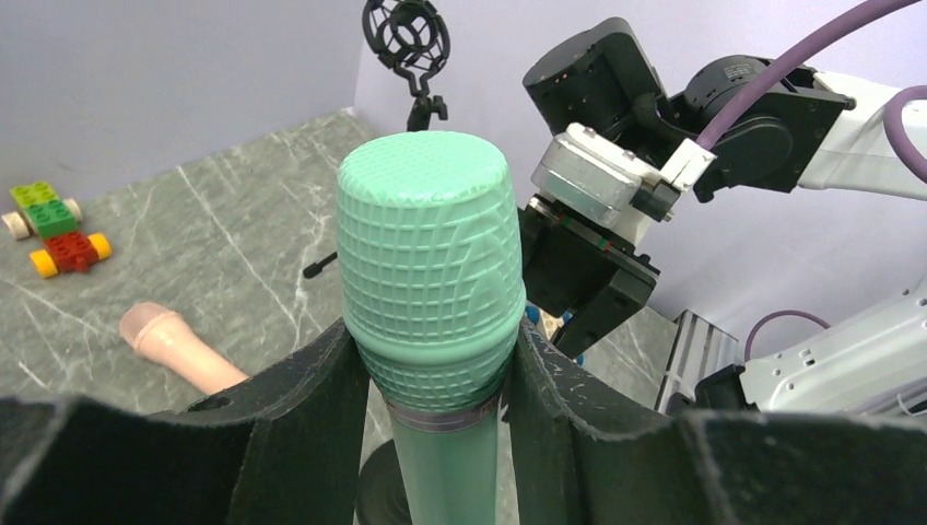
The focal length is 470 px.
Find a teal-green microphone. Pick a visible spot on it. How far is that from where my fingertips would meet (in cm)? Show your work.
Where the fingertips would meet: pixel (443, 320), depth ≈ 14.9 cm
Teal-green microphone: pixel (430, 237), depth ≈ 9.0 cm
Forward = object depth − fingertip depth = 9.0 − 14.9 = -5.9 cm
Right of the fingertips ≈ 0.0 cm
Down from the fingertips ≈ -2.3 cm
Distance = √(forward² + right² + down²) = √((-5.9)² + 0.0² + (-2.3)²) = 6.3 cm
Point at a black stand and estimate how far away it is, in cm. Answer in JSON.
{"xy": [380, 489], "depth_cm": 42.3}
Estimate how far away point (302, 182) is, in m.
0.702
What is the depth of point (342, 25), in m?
0.766
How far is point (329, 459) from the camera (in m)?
0.094
